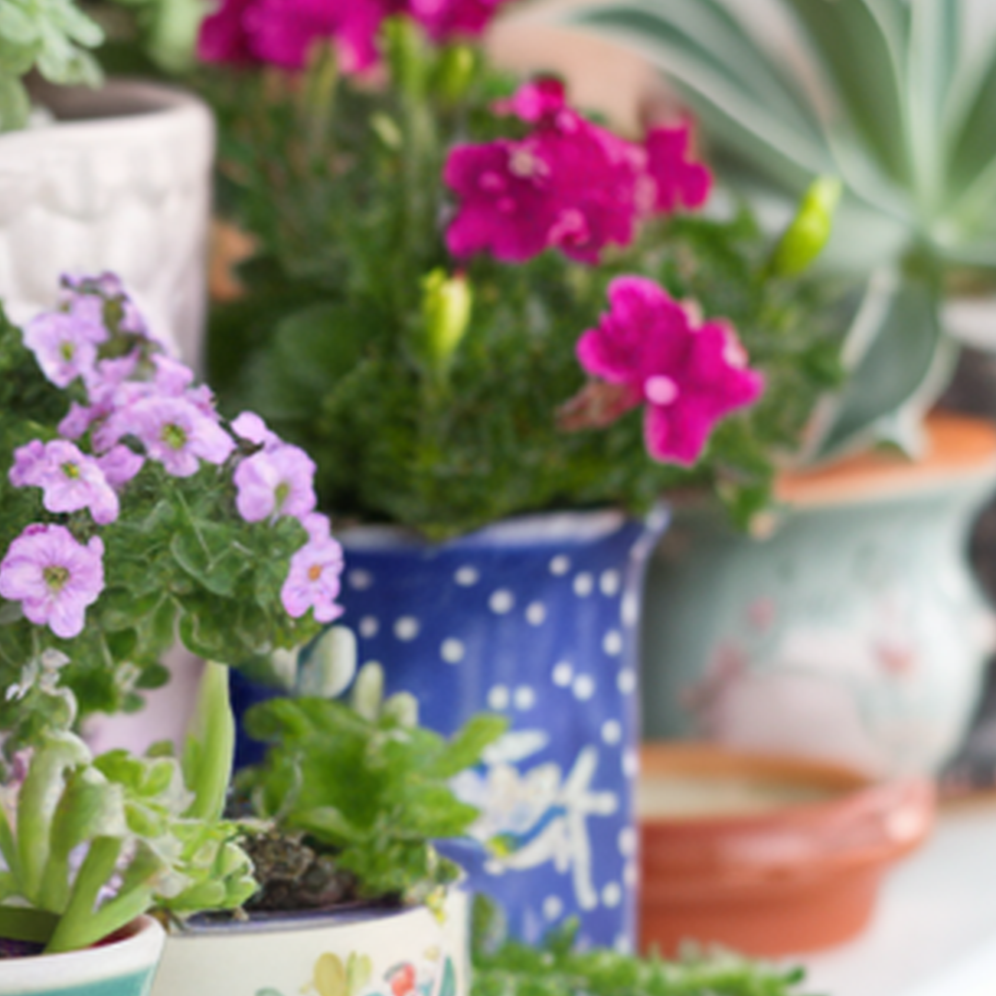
**I want to know how far pixel <520, 344> is from the terracotta saucer at <769, 847>. Use cm.**
22.8 centimetres.

**What's the length of the vector from the blue polka dot pot at <546, 690> to pixel <435, 468>, in cm?**
6.9 centimetres.

**depth from camera for the blue polka dot pot at <546, 690>
Use cm.**
116.4 centimetres.

